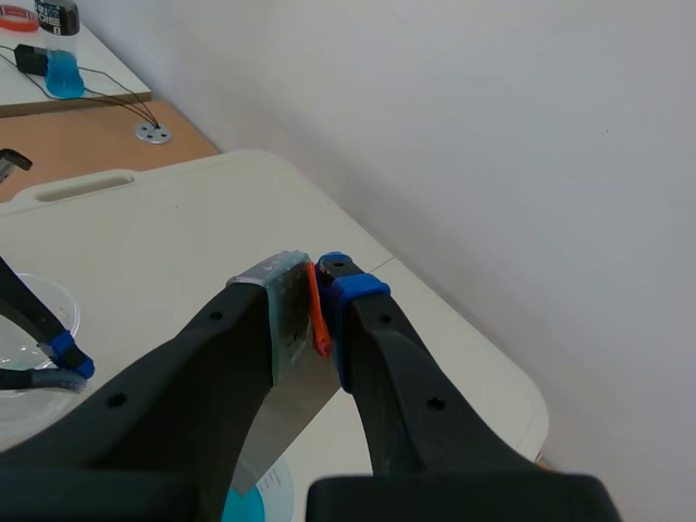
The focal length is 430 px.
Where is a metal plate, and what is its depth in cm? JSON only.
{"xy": [146, 131], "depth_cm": 92.9}
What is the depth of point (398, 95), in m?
0.650
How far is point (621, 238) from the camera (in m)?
0.539
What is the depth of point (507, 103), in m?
0.560
